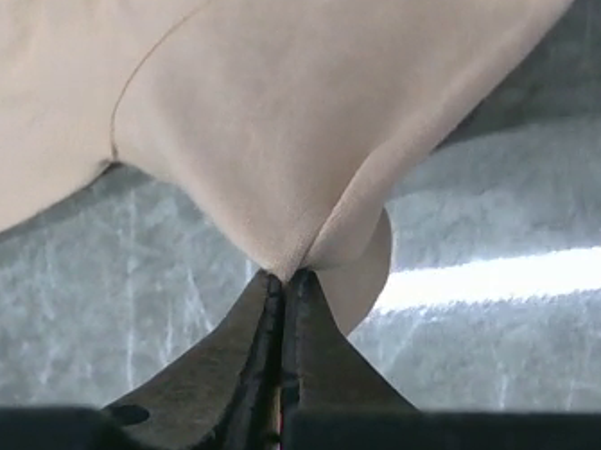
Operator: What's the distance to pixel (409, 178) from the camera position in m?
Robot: roughly 0.272m
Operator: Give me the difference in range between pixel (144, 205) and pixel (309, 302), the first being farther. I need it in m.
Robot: roughly 0.243m
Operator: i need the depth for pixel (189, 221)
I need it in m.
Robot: roughly 0.348m
